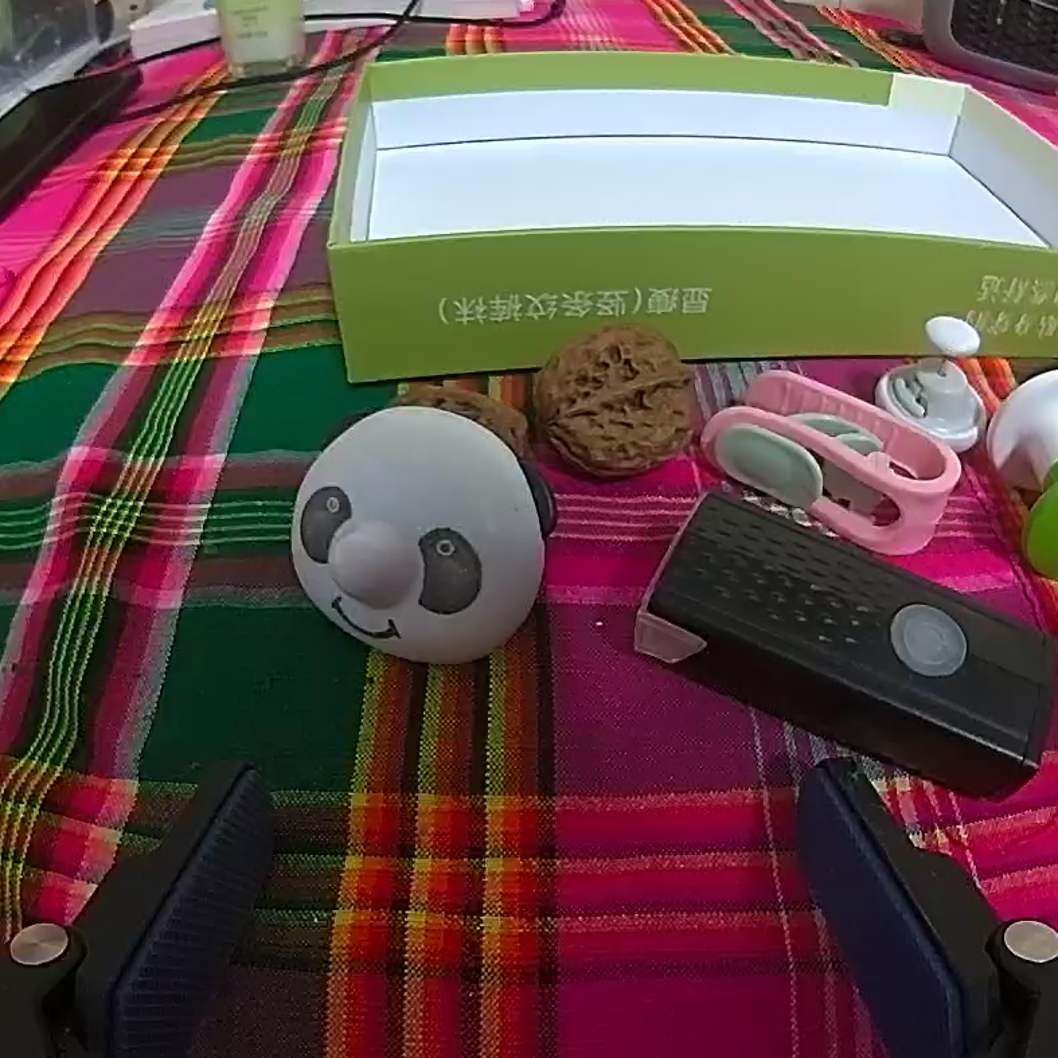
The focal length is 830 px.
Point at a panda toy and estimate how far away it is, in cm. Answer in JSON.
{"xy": [420, 538], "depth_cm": 12.5}
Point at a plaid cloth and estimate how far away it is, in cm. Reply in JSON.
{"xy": [538, 934], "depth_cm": 10.6}
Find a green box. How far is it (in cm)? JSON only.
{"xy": [726, 303], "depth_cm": 17.5}
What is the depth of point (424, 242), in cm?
15.5
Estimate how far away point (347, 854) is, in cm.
11.4
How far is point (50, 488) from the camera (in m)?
0.16
